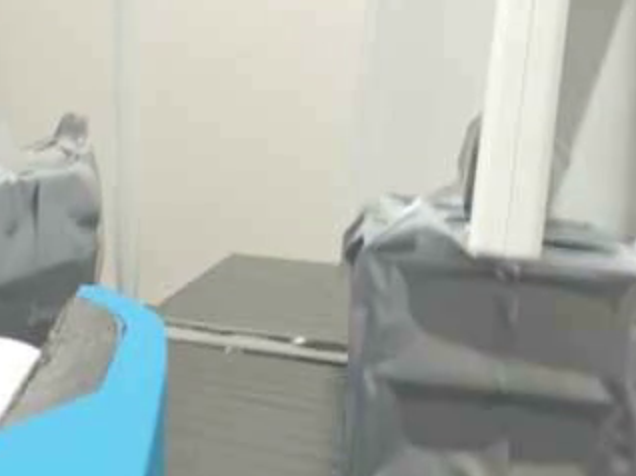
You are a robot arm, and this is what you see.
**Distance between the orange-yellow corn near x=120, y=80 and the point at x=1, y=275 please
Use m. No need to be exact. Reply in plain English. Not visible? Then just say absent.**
absent

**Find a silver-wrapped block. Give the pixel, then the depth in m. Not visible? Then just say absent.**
x=497, y=455, 0.27m

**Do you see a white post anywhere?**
yes

